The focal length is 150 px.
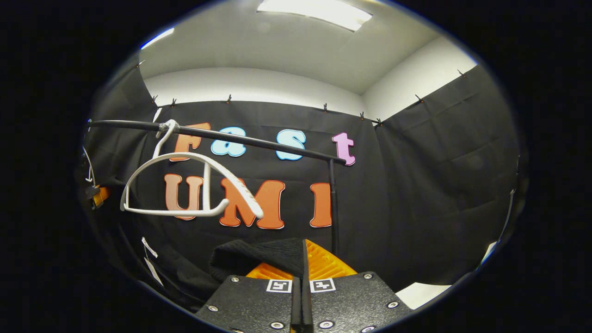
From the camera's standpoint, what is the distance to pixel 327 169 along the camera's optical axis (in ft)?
3.21

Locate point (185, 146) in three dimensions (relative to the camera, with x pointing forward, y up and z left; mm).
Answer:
(807, 184, 773)

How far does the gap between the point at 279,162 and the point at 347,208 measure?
0.56 meters

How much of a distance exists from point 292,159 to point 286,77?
164.7 cm

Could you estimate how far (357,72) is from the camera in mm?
1604

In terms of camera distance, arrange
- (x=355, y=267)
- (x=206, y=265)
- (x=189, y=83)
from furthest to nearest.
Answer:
(x=189, y=83) > (x=355, y=267) > (x=206, y=265)

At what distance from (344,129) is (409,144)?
57.1 cm

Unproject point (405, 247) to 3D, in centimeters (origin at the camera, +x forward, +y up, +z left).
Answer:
(74.8, -67.5, -83.7)

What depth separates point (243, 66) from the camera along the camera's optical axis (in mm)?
1503

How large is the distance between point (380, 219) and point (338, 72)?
2.19 meters

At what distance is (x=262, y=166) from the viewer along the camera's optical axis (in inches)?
35.79

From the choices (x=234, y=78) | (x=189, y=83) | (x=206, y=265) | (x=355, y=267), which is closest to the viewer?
(x=206, y=265)

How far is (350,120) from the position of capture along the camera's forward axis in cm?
116.9

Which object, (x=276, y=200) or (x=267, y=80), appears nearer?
(x=276, y=200)

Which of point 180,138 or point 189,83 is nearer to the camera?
point 180,138

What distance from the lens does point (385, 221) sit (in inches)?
36.39

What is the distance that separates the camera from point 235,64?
4.692 ft

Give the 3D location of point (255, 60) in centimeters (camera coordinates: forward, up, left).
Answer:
(143.0, 169.2, 55.7)

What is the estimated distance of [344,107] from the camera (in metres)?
1.82

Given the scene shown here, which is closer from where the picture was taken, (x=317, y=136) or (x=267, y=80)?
(x=317, y=136)

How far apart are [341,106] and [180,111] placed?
1915mm

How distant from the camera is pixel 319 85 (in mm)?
1863

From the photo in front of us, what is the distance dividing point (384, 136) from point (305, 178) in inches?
35.07
